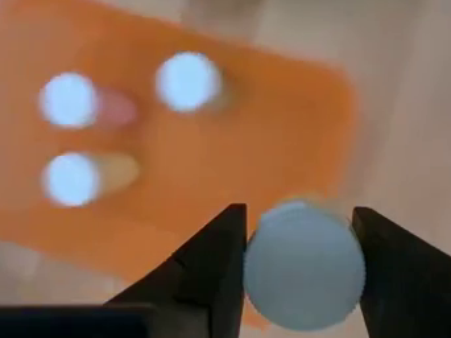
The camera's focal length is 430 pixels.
Is the round white cap @ (303, 263) neither left of the centre nor in the exact middle of the photo?
Yes
Would tapping the round white cap @ (303, 263) from the left move it closer to the middle of the image?
No
Which would be less likely to stick out past the edges of a small coaster if placed on it, the round white cap @ (303, 263) or the orange bin @ (256, 152)?
The round white cap
